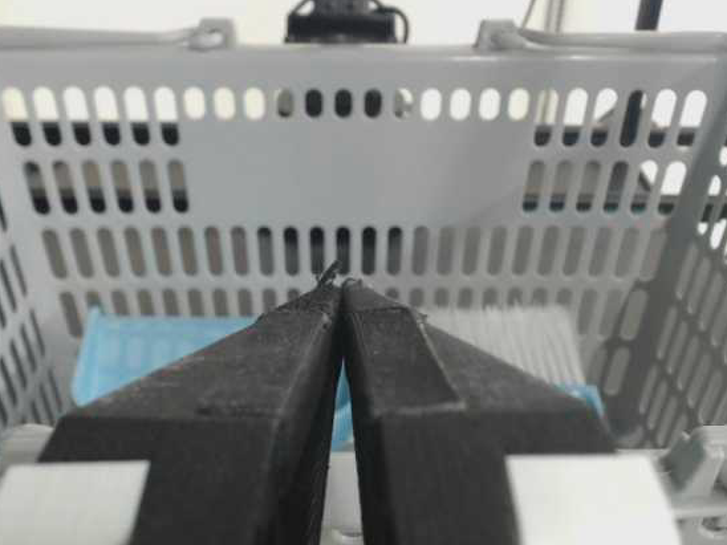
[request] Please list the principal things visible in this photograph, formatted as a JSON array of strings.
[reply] ["grey plastic basket with slotted sides", "black gripper fingers", "light blue item", "white ribbed item"]
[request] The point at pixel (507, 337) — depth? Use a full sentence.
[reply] From the look of it, the point at pixel (507, 337) is 51.1 cm from the camera.
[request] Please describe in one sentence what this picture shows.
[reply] Two black gripper fingers extend towards a grey slotted plastic basket that holds a light blue item and a white ribbed item.
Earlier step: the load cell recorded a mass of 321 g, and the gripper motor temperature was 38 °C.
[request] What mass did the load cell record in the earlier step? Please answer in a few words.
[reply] 321 g
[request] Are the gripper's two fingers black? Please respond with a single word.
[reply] Yes
